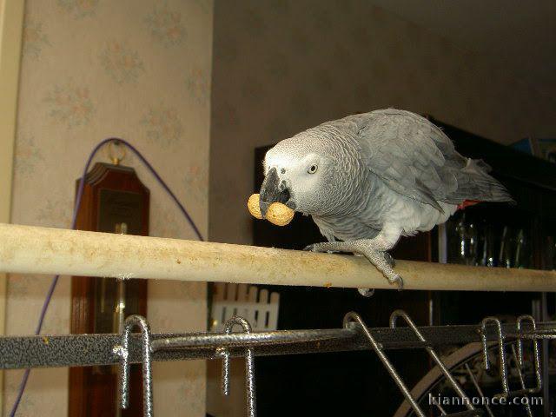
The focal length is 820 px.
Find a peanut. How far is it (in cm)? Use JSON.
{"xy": [273, 211], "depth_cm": 72.8}
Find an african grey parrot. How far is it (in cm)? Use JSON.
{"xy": [374, 182], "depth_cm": 87.3}
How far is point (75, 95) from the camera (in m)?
1.033
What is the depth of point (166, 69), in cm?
112.8
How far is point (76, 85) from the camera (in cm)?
103.6
